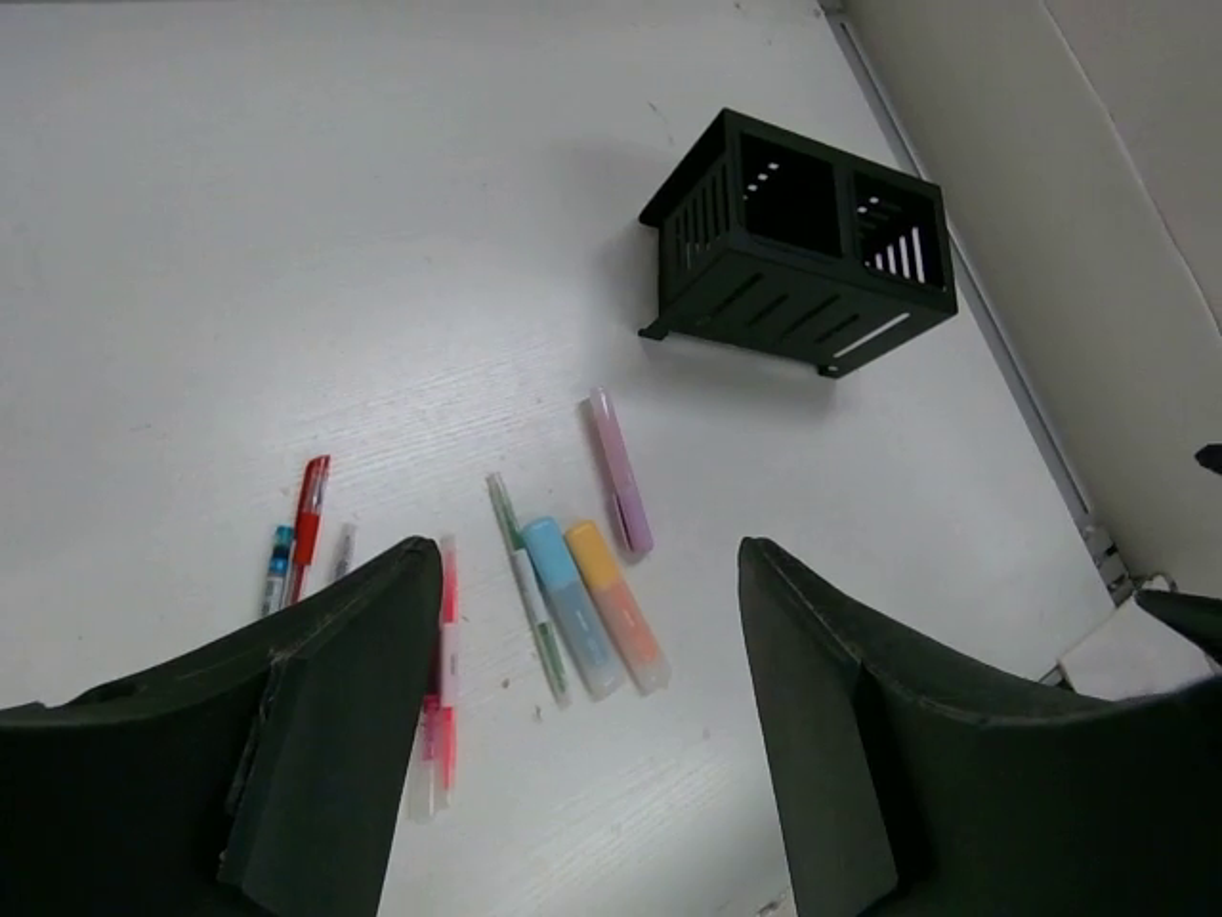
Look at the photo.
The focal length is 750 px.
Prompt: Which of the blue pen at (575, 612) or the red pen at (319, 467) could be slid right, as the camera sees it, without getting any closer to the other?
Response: the blue pen

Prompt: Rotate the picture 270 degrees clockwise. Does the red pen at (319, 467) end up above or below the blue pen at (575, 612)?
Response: below

